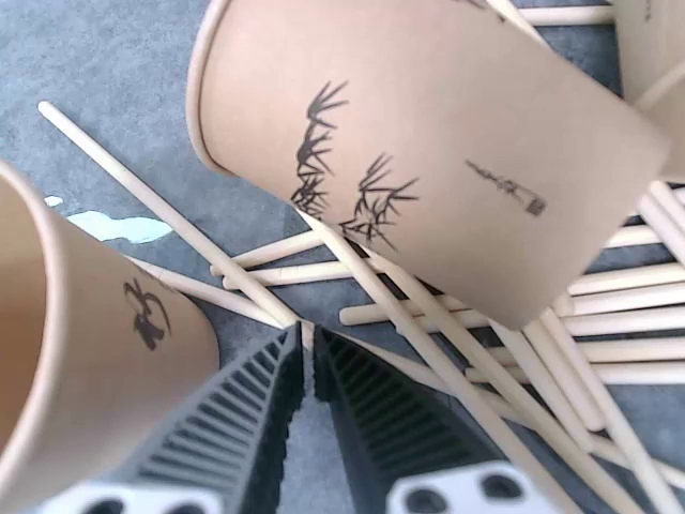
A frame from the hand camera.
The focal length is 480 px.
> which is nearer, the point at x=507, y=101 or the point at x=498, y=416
point at x=507, y=101
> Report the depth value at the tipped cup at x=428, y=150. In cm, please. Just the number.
9.9
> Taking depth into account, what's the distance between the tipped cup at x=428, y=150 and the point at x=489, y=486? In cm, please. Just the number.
6.2
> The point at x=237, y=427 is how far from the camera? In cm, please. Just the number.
8.9
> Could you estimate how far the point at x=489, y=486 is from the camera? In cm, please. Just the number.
7.5
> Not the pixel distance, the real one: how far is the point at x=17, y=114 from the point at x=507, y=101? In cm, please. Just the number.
18.6
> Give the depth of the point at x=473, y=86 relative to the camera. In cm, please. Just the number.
9.4
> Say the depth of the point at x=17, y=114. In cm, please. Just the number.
18.9
